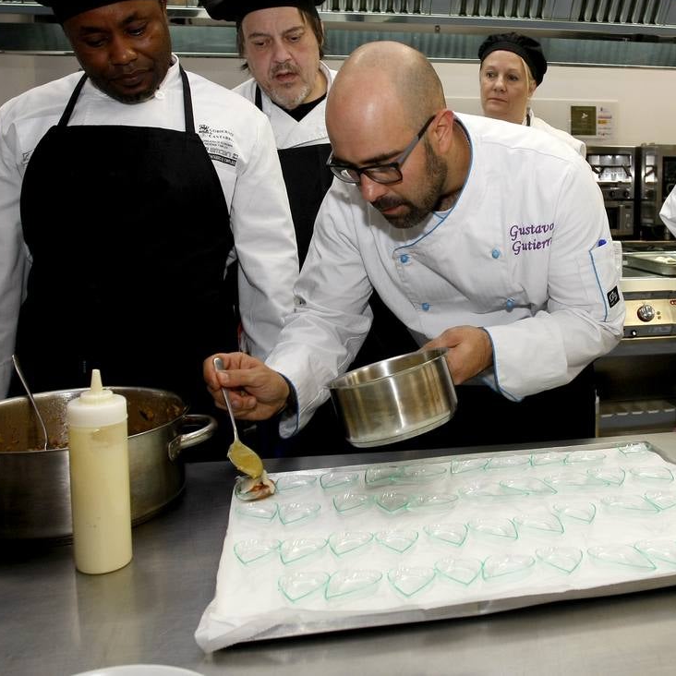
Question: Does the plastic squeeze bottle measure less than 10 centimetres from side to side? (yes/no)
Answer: Yes

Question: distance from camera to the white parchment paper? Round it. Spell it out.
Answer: One hundred three centimetres

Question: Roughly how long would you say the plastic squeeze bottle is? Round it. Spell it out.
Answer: Twenty-three centimetres

